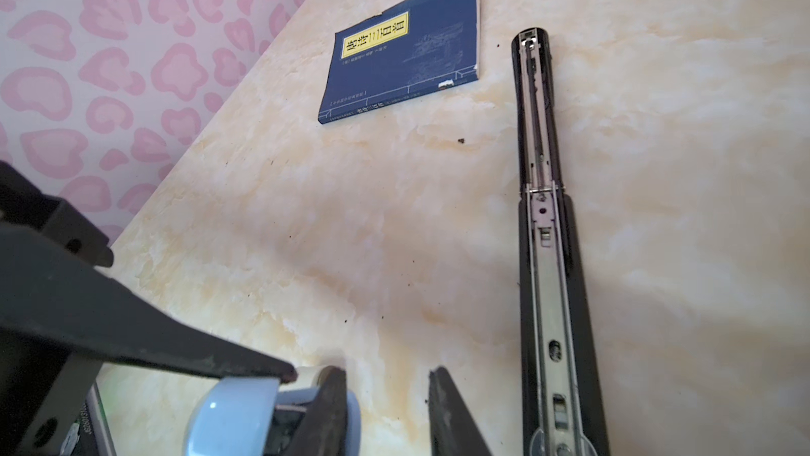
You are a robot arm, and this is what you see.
**Question:** Is the blue stapler at <223, 435>'s center x pixel coordinate less than the long black stapler at <547, 256>'s?
**Answer:** yes

**Question:** If you scanned the image starting at its left edge, which would you reach last, the blue stapler at <223, 435> or the long black stapler at <547, 256>?
**Answer:** the long black stapler

